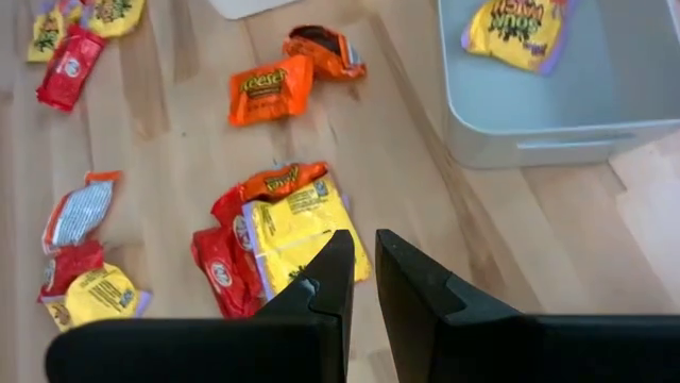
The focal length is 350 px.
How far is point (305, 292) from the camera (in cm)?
6.7
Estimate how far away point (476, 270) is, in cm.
24.1
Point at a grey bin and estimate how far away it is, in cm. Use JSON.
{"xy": [565, 117], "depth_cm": 25.2}
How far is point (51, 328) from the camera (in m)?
0.29
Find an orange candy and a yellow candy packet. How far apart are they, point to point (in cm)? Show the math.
Orange candy: pixel (270, 88), depth ≈ 29.2 cm
Yellow candy packet: pixel (293, 225), depth ≈ 24.9 cm
Gap across the image ≈ 11.3 cm
Depth gap = 29.2 - 24.9 = 4.3 cm
Total distance = √(gap across the image² + depth gap²) = √(11.3² + 4.3²) = 12.1 cm
